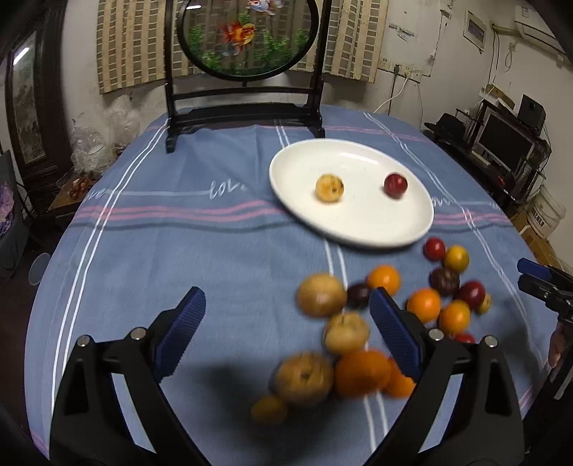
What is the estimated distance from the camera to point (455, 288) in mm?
200

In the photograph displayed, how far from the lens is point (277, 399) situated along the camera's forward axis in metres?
0.123

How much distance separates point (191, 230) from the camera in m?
0.245

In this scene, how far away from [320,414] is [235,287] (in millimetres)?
142

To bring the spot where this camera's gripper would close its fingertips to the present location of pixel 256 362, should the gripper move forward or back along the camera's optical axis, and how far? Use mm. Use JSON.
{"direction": "forward", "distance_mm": 26}

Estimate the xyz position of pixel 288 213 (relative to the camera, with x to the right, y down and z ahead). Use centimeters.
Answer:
(0.3, -1.7, 26.7)

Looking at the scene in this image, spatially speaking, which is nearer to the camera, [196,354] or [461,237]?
[196,354]

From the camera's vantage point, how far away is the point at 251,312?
189 mm

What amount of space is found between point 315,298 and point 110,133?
1401mm

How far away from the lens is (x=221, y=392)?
13.4 centimetres

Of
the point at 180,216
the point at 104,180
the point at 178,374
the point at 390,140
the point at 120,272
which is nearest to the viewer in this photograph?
the point at 178,374

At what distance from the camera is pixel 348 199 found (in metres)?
0.312

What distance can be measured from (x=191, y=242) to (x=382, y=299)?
208mm

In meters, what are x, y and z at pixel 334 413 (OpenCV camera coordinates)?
(0.039, 0.151, 0.128)

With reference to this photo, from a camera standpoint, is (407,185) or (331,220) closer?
(331,220)

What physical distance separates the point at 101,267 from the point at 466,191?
67.8cm

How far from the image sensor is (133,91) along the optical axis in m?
0.791

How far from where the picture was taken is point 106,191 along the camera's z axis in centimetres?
26.6

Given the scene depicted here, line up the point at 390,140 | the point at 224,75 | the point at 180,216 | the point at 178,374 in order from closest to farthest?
the point at 178,374 → the point at 180,216 → the point at 224,75 → the point at 390,140

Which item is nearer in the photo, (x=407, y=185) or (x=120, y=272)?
(x=120, y=272)

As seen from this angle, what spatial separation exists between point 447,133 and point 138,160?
1453 millimetres

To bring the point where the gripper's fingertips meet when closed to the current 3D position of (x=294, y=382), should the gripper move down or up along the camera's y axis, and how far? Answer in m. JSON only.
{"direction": "down", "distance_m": 0.073}

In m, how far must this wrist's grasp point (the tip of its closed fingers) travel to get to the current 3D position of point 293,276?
0.091

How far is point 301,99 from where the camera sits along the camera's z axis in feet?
3.366

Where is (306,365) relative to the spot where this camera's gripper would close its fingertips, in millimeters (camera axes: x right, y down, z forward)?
(15, 64, 4)

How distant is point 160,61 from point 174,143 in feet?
2.629

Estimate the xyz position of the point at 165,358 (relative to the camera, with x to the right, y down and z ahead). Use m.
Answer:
(-0.045, 0.049, 0.062)
